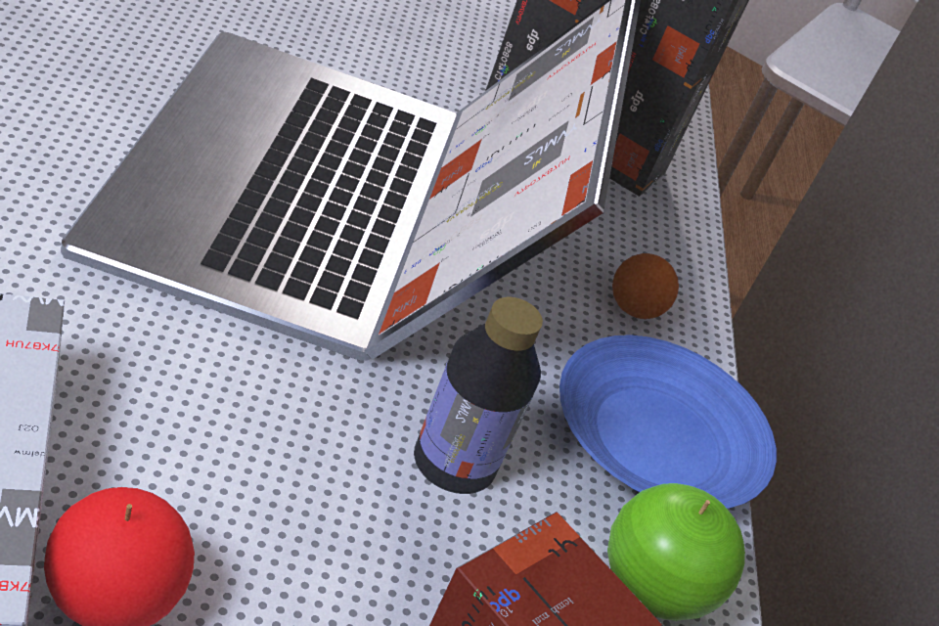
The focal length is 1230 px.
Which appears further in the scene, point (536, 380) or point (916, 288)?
point (916, 288)

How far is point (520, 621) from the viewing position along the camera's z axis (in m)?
0.613

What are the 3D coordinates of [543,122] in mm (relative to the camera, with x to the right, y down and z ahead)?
(52, -133, 864)

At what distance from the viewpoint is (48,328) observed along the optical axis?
0.672m

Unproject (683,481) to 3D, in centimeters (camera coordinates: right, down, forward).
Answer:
(14.0, 11.1, 81.1)

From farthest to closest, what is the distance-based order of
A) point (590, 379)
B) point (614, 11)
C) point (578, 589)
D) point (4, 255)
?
point (614, 11) > point (590, 379) > point (4, 255) > point (578, 589)

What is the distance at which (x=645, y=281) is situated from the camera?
89.8 cm

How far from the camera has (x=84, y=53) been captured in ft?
3.204

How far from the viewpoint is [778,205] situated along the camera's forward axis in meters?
2.637

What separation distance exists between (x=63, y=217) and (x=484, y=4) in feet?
1.807

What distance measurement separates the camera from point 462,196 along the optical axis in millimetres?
880

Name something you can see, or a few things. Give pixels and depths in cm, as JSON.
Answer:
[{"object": "laptop", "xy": [357, 187], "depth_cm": 93.0}, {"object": "plate", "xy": [666, 418], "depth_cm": 85.2}]

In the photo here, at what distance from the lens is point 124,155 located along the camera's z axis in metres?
0.899

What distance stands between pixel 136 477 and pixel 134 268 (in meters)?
0.163

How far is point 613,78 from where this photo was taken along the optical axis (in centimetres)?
82.4

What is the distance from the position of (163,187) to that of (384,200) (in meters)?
0.163

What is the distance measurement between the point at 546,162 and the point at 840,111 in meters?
1.356
